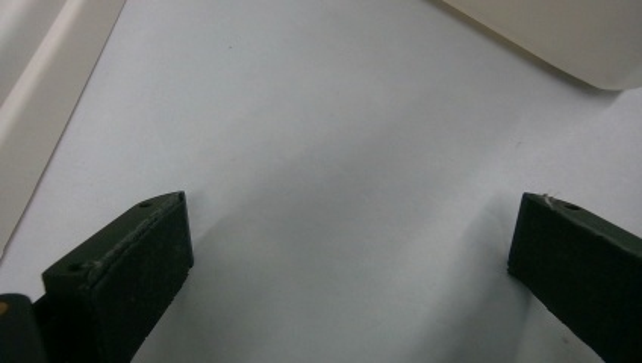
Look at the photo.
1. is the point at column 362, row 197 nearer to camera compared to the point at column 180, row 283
no
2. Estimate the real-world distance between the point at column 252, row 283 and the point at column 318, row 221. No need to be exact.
~3 cm
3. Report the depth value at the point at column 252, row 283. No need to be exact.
~10 cm
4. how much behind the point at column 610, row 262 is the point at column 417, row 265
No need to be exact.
~4 cm
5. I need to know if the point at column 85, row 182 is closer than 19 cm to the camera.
yes
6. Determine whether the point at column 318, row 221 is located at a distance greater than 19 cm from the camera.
no
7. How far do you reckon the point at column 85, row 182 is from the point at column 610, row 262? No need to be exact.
~14 cm
